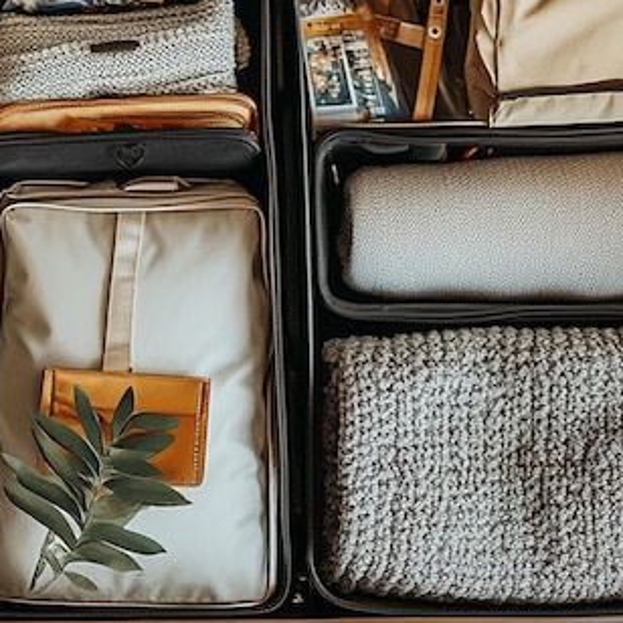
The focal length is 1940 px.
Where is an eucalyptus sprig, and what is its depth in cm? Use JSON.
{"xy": [94, 488], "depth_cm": 114.3}
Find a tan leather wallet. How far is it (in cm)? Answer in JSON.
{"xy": [146, 401], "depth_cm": 119.0}
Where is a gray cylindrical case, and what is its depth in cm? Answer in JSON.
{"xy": [524, 229], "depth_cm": 121.9}
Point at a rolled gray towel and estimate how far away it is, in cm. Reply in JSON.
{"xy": [539, 462], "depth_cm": 119.2}
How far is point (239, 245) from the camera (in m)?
1.215
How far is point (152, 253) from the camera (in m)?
1.212
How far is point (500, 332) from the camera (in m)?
1.216
